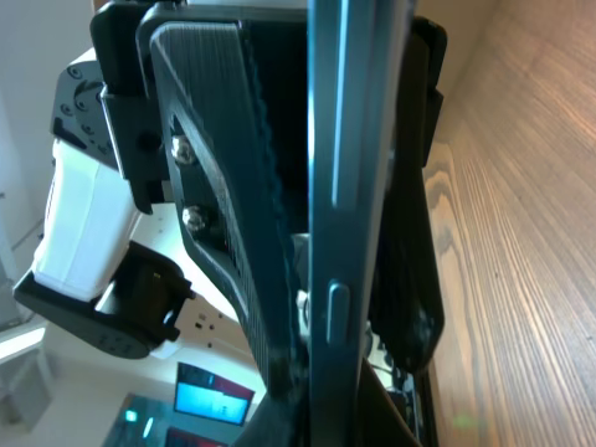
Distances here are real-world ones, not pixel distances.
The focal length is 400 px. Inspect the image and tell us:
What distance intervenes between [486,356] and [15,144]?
3051 millimetres

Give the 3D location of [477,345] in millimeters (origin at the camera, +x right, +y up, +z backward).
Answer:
(206, -140, -445)

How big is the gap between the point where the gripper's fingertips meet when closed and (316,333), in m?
0.034

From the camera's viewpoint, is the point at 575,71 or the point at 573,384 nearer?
the point at 573,384

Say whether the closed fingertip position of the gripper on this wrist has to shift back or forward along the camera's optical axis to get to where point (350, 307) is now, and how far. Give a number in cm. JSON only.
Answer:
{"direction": "back", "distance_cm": 3.3}

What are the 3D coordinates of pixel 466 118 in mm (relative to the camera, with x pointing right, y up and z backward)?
(288, 180, -666)

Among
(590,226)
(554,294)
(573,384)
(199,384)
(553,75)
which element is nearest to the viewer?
(573,384)

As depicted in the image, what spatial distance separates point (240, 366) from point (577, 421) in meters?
0.326

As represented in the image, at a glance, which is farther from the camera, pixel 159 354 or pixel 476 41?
pixel 476 41

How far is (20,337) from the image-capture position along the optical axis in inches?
129.34

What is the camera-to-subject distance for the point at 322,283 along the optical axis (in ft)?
0.198

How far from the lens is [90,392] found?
397.3 cm

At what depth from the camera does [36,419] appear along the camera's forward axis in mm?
3836

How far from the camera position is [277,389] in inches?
2.80

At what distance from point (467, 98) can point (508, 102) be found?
164 mm

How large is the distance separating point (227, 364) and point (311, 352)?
414mm

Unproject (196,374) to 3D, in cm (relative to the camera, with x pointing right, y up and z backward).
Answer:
(-42.0, -63.2, -172.2)

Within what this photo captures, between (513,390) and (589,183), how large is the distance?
203 mm

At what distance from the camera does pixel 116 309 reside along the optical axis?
1.222 ft

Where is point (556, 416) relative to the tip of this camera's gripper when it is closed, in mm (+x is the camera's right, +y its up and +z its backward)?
(200, -120, -210)

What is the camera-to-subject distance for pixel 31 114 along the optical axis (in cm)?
251.5

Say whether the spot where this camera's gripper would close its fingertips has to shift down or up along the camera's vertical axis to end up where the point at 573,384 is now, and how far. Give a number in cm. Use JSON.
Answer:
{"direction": "down", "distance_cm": 9.1}

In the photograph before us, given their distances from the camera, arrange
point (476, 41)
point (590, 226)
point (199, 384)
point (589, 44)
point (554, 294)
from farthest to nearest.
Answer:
point (199, 384)
point (476, 41)
point (589, 44)
point (554, 294)
point (590, 226)

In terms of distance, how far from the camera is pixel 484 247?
48.9 cm

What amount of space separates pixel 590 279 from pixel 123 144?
13.68 inches

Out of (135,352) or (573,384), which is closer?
(573,384)

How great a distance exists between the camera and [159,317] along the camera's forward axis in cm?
40.3
